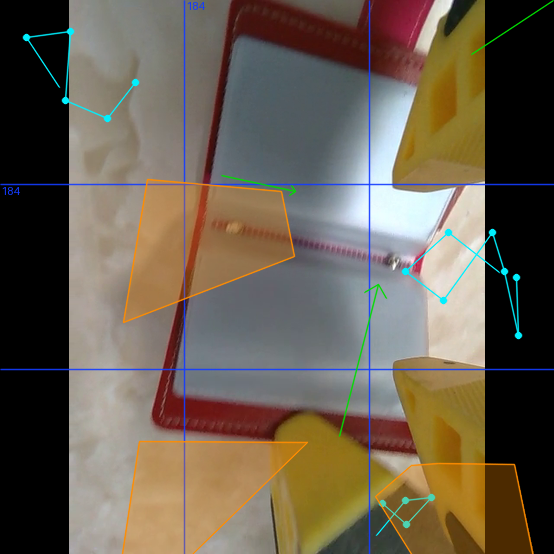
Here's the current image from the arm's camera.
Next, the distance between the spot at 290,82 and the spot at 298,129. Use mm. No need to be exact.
15 mm
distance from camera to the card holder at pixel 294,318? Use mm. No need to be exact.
128 mm
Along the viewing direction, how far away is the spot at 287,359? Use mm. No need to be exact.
124 mm
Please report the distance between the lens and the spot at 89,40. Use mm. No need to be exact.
108 mm
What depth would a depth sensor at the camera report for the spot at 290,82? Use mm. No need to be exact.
113 mm
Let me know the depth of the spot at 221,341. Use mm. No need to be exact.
120 mm
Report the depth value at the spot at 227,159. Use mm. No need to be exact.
126 mm
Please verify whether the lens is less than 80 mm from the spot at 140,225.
No
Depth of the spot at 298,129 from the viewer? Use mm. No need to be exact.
121 mm
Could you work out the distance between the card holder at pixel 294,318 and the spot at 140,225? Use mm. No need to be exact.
76 mm
